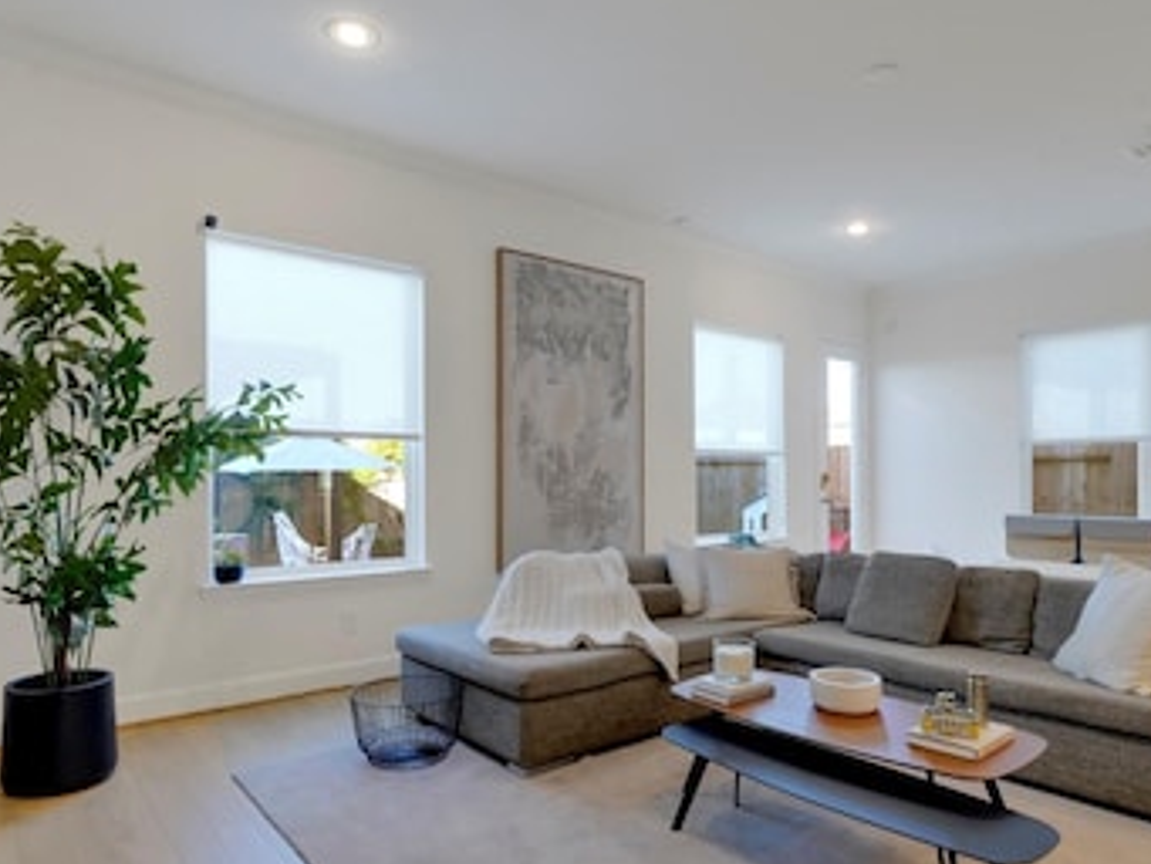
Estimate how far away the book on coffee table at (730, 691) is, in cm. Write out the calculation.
Edge pixels: (674, 691), (773, 691)
True size ≈ 32.5 cm
Apparent size = 773 - 674 = 99 px
Focal length ≈ 800 px
Distance = focal length × true size / apparent size = 800 × 32.5 / 99 = 262.6 cm
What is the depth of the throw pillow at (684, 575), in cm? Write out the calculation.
Edge pixels: (677, 543), (695, 616)
True size ≈ 39.3 cm
Apparent size = √((695 - 677)² + (616 - 543)²) = 75 px
Distance = focal length × true size / apparent size = 800 × 39.3 / 75 = 419.2 cm
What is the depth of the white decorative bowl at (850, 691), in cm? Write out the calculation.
Edge pixels: (810, 691), (883, 691)
True size ≈ 22.6 cm
Apparent size = 883 - 810 = 73 px
Distance = focal length × true size / apparent size = 800 × 22.6 / 73 = 247.7 cm
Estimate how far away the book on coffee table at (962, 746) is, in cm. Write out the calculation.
Edge pixels: (907, 741), (1016, 734)
True size ≈ 29.3 cm
Apparent size = √((1016 - 907)² + (741 - 734)²) = 109 px
Distance = focal length × true size / apparent size = 800 × 29.3 / 109 = 215.0 cm
